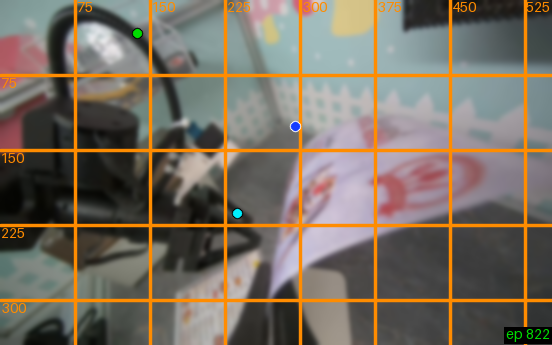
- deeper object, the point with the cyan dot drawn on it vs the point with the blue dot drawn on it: point with the blue dot drawn on it
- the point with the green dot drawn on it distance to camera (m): 0.152
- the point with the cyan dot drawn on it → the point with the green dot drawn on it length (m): 0.214
